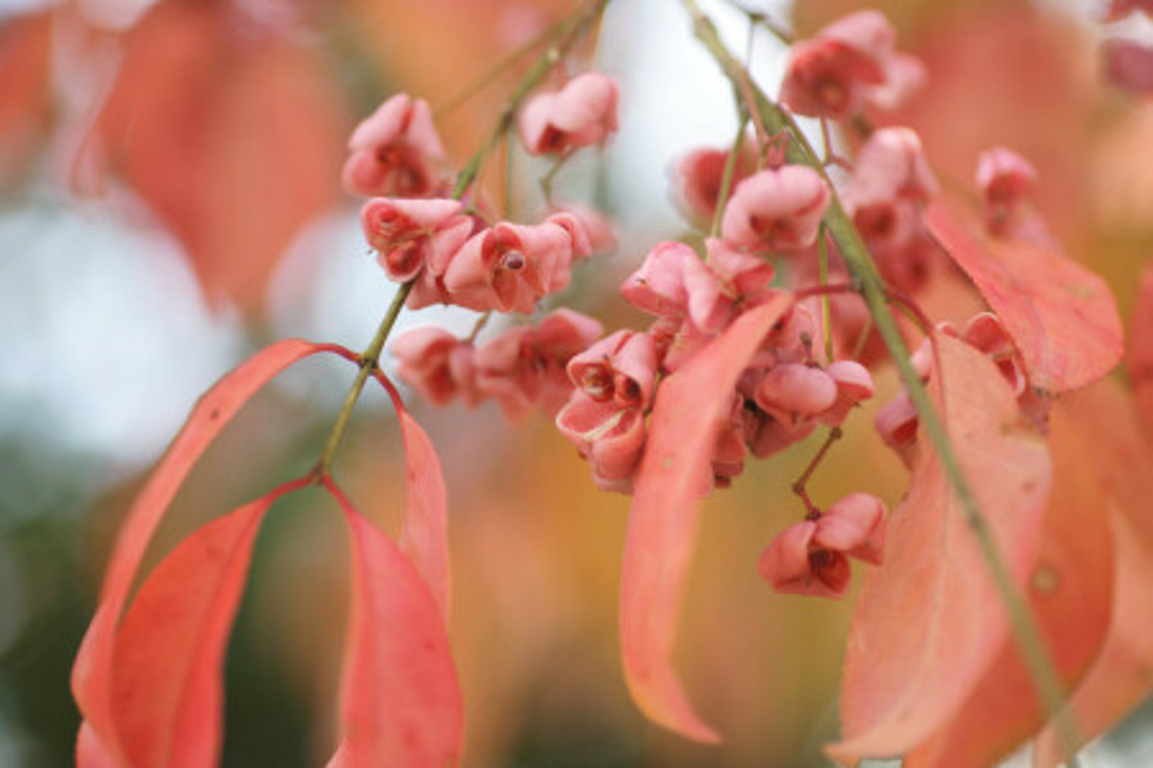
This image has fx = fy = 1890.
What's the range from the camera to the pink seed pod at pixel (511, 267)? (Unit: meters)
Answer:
0.180m, roughly.
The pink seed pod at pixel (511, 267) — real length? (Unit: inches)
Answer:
close to 0.5in
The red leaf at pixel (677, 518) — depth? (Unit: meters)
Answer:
About 0.146m from the camera.
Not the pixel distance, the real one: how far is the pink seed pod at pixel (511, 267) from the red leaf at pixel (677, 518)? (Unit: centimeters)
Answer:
Estimated: 4.3cm.
